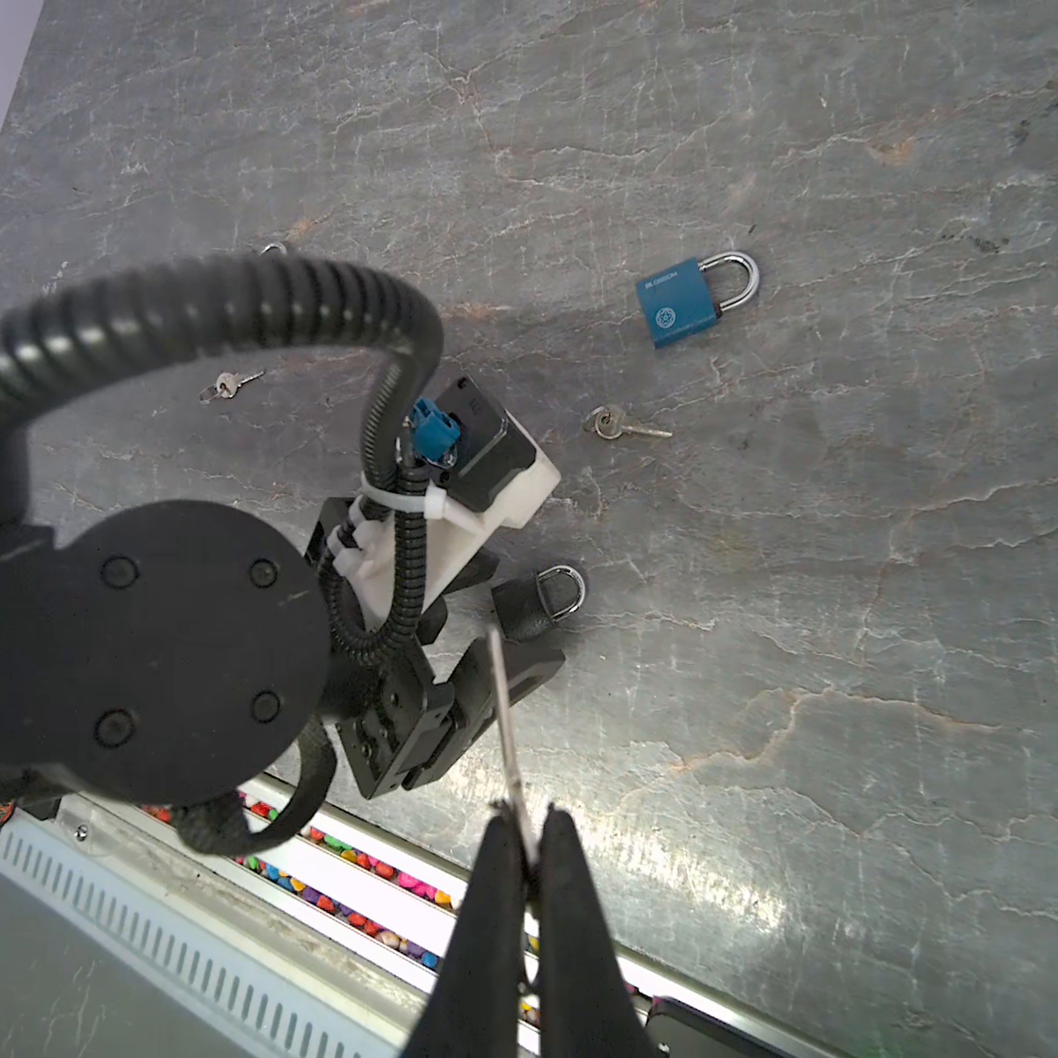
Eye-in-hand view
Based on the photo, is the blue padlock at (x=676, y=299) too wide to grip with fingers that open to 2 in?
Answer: no
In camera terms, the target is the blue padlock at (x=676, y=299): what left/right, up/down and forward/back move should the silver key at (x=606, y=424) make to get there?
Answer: 1.4 in to the right; 2.4 in up; 0.6 in back
